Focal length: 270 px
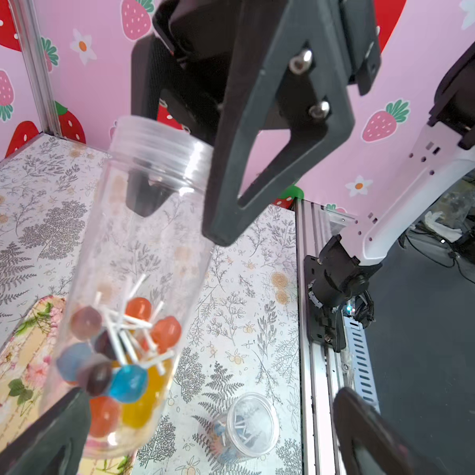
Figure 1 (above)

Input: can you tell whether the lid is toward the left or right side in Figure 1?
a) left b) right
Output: a
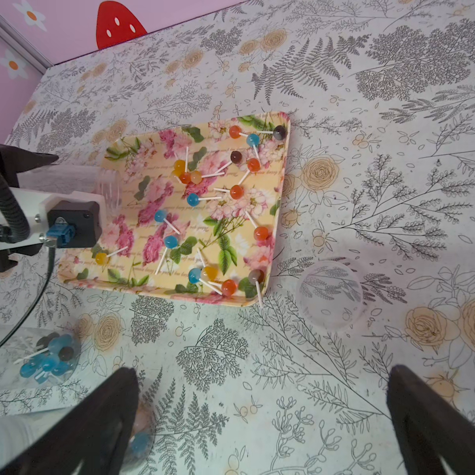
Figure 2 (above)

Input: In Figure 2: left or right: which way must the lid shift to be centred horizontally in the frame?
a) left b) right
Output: a
